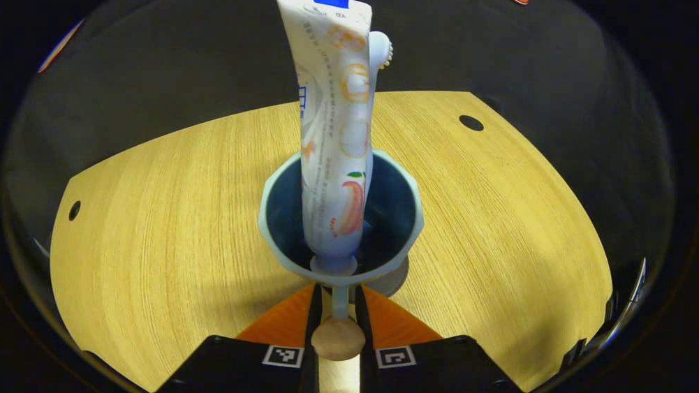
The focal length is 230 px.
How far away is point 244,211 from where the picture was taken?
226 mm

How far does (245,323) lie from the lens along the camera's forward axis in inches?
6.12

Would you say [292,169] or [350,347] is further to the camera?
[292,169]

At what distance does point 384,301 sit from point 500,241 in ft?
0.64

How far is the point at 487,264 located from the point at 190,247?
32.6cm

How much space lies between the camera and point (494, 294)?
183 mm

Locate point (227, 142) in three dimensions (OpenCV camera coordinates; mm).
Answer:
(-181, -91, 287)

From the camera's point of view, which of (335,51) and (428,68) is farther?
(428,68)

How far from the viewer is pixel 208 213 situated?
0.720ft

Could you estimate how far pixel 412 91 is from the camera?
399mm

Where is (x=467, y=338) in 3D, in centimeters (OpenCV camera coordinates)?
(5.0, 6.7, 6.5)

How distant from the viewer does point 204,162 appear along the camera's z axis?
0.26 metres

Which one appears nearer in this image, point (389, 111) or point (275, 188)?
point (275, 188)

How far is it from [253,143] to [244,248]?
17.4cm

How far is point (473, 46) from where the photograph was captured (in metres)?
0.30

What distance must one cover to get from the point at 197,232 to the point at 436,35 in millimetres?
499

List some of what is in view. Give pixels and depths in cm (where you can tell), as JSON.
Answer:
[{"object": "wooden table", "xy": [170, 216], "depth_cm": 20.9}, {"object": "white toothpaste tube", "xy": [332, 125], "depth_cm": 8.4}, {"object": "pale blue cup", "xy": [393, 227]}, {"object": "dark round coaster", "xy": [392, 280]}]

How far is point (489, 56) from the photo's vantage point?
32.5 cm
